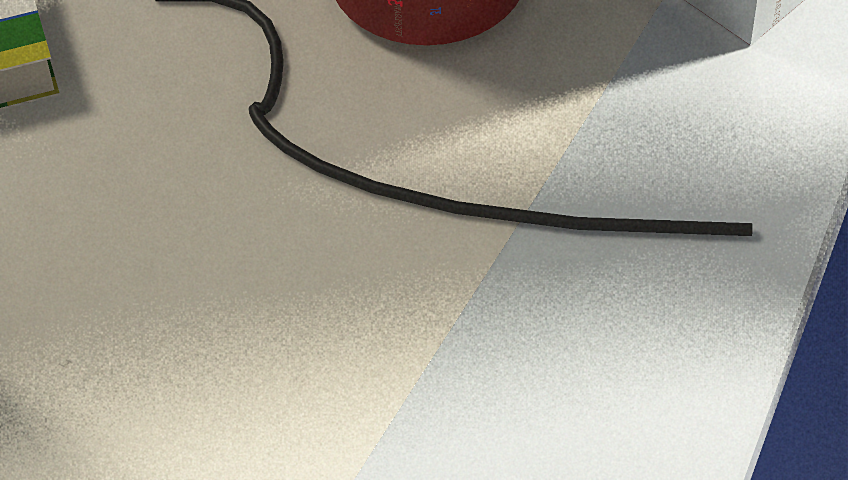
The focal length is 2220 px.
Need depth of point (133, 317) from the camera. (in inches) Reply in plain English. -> That's 29.1 inches.
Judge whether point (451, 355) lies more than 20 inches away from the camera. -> yes
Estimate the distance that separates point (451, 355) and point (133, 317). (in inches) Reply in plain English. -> Close to 4.2 inches.
